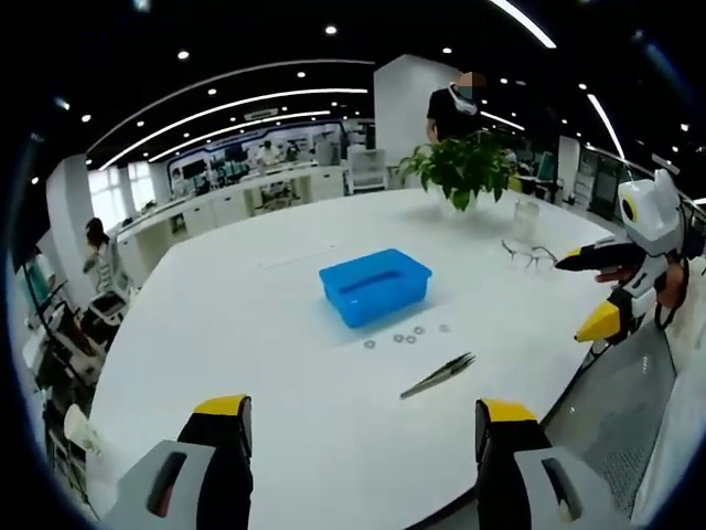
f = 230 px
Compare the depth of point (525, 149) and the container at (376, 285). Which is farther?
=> point (525, 149)
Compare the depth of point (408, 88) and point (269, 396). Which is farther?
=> point (408, 88)
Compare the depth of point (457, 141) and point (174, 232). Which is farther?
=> point (174, 232)
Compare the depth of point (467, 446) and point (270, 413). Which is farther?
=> point (270, 413)
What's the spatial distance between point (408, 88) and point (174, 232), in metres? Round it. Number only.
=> 4.23
